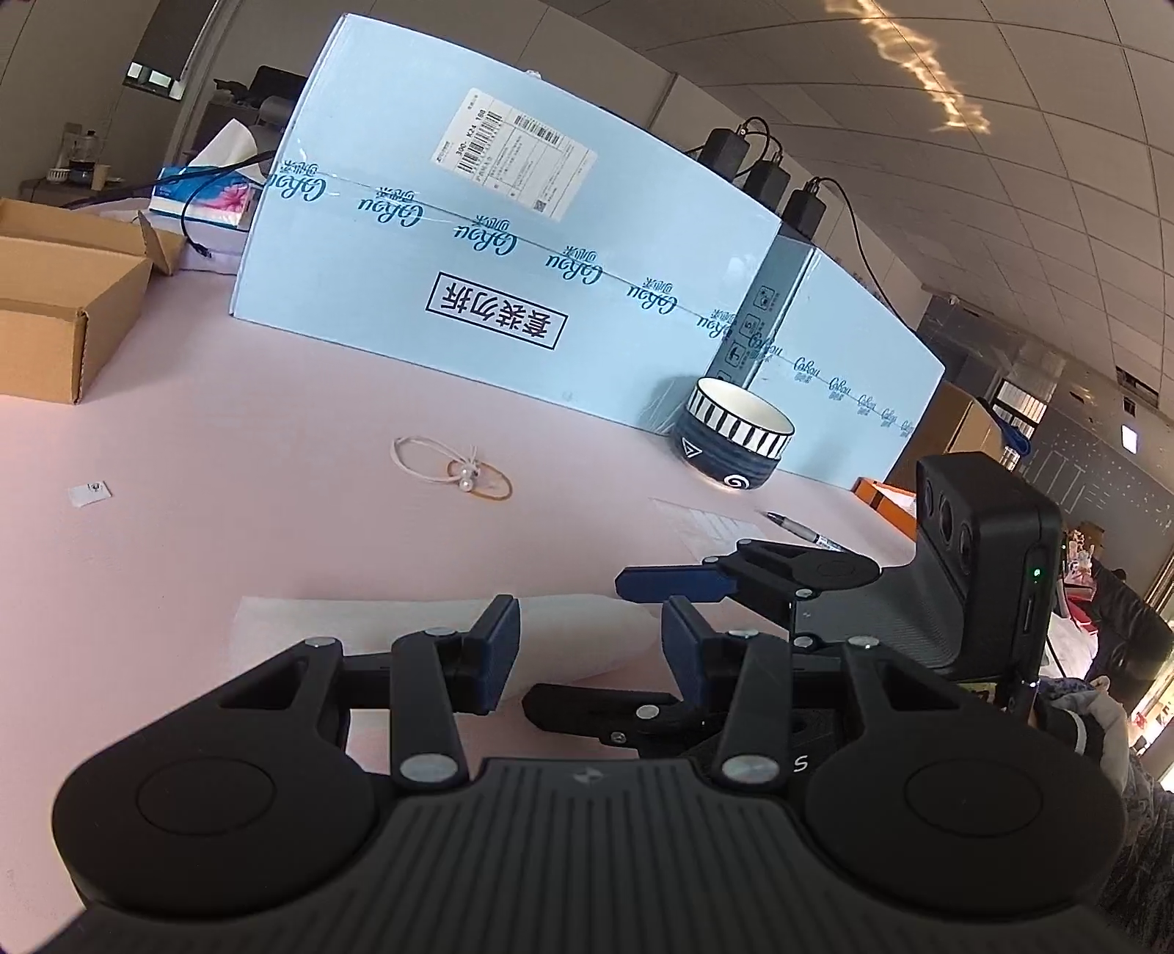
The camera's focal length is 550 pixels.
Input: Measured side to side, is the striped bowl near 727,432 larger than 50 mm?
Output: yes
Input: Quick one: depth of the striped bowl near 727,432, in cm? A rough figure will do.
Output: In this image, the depth of the striped bowl near 727,432 is roughly 51 cm.
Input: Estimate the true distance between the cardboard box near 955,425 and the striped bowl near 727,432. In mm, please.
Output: Taking depth into account, the cardboard box near 955,425 and the striped bowl near 727,432 are 829 mm apart.
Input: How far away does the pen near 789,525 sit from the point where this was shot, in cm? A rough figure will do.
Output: The depth of the pen near 789,525 is 52 cm.
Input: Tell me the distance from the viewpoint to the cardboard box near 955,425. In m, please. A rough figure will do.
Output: From the viewpoint of this photo, the cardboard box near 955,425 is 1.00 m away.
